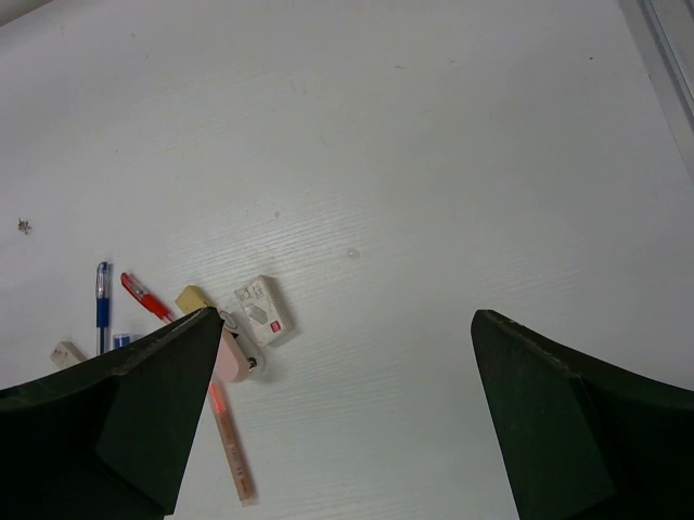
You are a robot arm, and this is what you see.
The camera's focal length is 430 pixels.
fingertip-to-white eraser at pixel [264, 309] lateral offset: left 2.7in
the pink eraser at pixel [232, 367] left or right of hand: left
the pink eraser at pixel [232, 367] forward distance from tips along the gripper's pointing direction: 3.0in
